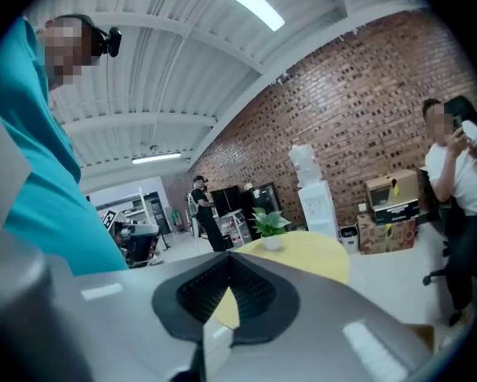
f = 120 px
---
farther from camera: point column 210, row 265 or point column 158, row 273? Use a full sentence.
As for point column 210, row 265 and point column 158, row 273, the farther away is point column 210, row 265.
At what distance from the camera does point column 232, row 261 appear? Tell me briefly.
The scene depth at point column 232, row 261 is 9.7 centimeters.
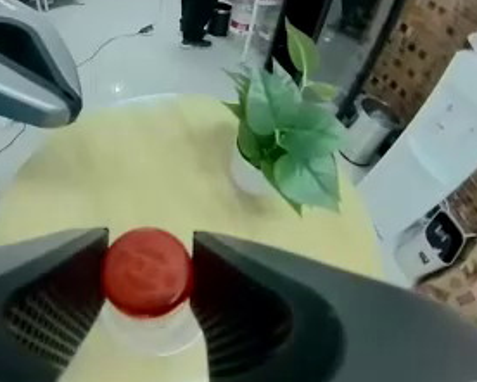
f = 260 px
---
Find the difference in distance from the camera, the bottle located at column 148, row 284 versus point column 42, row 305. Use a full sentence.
Measured from the camera, the bottle located at column 148, row 284 sits behind point column 42, row 305 by 3.0 centimeters.
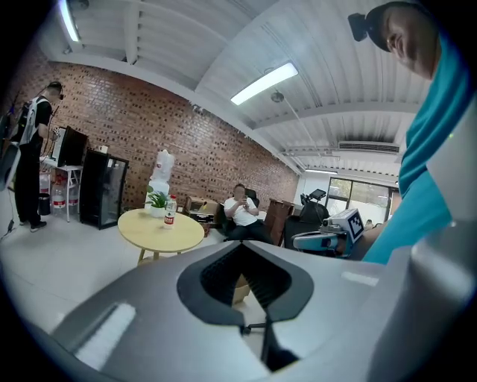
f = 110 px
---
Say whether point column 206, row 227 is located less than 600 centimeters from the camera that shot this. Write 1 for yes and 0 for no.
1
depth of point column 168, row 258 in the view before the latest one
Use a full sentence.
Point column 168, row 258 in the view before the latest one appears at a camera distance of 10.1 centimeters.
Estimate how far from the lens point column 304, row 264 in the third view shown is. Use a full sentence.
Point column 304, row 264 in the third view shown sits 5.9 centimeters from the camera.
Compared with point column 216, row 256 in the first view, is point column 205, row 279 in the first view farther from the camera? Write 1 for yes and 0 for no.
0
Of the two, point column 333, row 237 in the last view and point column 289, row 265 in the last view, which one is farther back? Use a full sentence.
Between point column 333, row 237 in the last view and point column 289, row 265 in the last view, the object deeper in the scene is point column 333, row 237 in the last view.
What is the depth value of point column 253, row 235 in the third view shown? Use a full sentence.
The scene depth at point column 253, row 235 in the third view shown is 228.1 centimeters.
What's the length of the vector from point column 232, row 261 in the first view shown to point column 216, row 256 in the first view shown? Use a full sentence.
The vector from point column 232, row 261 in the first view shown to point column 216, row 256 in the first view shown has a length of 1.5 centimeters.
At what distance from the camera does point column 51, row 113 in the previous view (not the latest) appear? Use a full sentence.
Point column 51, row 113 in the previous view (not the latest) appears at a camera distance of 11.0 centimeters.
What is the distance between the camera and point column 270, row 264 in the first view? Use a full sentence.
The depth of point column 270, row 264 in the first view is 8.3 centimeters.
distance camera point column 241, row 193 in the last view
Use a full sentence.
Point column 241, row 193 in the last view appears at a camera distance of 254.4 centimeters.
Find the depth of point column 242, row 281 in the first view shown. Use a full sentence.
Measured from the camera, point column 242, row 281 in the first view shown is 8.6 centimeters away.
